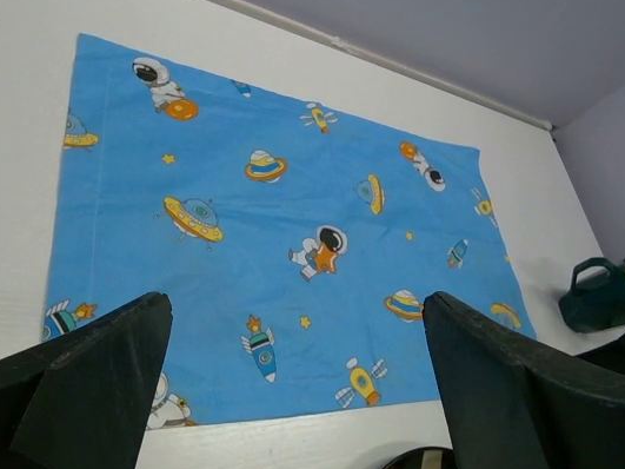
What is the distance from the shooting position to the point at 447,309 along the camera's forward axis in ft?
0.407

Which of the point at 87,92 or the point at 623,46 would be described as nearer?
the point at 87,92

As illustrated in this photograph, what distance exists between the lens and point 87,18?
45.7cm

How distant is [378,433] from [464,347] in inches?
13.33

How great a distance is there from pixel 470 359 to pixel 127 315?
0.277ft

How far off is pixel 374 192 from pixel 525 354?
0.471 metres

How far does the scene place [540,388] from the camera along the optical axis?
0.073m

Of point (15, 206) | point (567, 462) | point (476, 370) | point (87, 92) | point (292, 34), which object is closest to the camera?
point (567, 462)

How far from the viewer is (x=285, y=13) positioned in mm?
627

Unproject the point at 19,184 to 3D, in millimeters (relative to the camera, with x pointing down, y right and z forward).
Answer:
(-38, -224, 351)

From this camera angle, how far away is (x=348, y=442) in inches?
15.40

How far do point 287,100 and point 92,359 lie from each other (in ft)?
1.604

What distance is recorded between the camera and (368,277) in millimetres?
486

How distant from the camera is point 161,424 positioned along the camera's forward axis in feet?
1.065

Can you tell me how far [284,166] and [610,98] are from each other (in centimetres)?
73.4

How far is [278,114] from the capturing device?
528mm

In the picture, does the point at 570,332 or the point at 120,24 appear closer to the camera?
the point at 120,24

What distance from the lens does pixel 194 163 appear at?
1.436ft

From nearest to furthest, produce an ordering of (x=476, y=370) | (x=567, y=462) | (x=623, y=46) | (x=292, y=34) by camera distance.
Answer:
(x=567, y=462), (x=476, y=370), (x=292, y=34), (x=623, y=46)

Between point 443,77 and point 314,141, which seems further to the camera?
point 443,77

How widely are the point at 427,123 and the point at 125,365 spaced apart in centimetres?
64.8

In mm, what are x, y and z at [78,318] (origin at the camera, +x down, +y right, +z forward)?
(60, -168, 327)

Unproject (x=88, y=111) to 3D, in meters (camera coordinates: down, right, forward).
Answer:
(-0.109, -0.198, 0.409)
